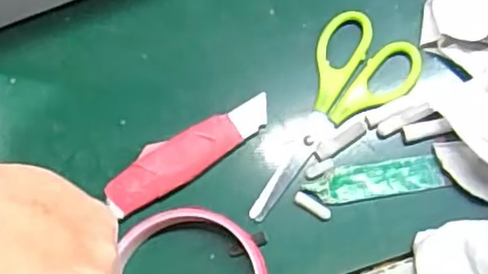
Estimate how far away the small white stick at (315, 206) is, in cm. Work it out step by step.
Edge pixels: (295, 194), (330, 217)
Physical size across the line of sight ≈ 2.3 cm
Size in the image = √((330 − 295)² + (217 − 194)²) = 42 px
Focal length ≈ 660 px
Distance = focal length × physical size / size in the image = 660 × 2.3 / 42 = 36.1 cm
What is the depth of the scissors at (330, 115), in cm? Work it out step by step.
Edge pixels: (248, 214), (422, 62)
Physical size across the line of sight ≈ 13.0 cm
Size in the image = √((422 − 248)² + (214 − 62)²) = 231 px
Distance = focal length × physical size / size in the image = 660 × 13.0 / 231 = 37.1 cm
